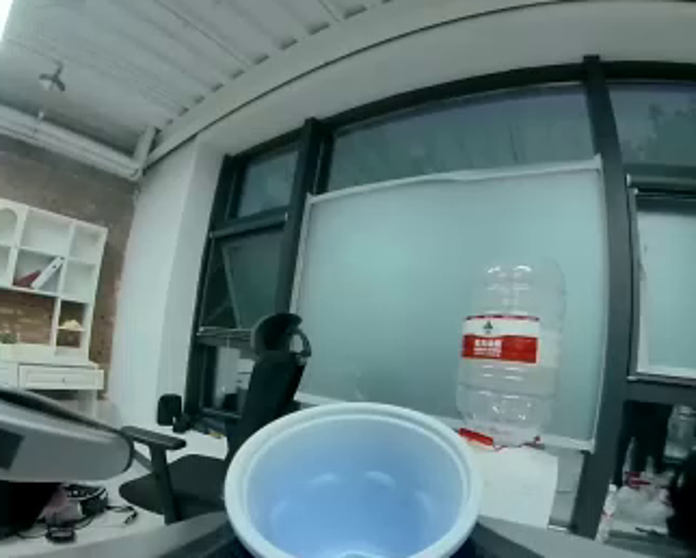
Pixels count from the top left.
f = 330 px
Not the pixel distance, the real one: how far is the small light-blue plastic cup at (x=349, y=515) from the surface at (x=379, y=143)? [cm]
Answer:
208.1
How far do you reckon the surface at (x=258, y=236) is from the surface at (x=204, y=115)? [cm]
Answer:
106.5
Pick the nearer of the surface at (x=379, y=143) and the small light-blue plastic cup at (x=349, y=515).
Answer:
small light-blue plastic cup at (x=349, y=515)
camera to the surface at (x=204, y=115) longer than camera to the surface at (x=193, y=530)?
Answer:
Yes.
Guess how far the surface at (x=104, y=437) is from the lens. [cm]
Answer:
13.5
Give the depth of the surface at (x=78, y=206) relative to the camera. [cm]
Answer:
249.3
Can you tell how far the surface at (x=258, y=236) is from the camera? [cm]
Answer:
224.9
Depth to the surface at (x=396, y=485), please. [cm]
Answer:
9.3
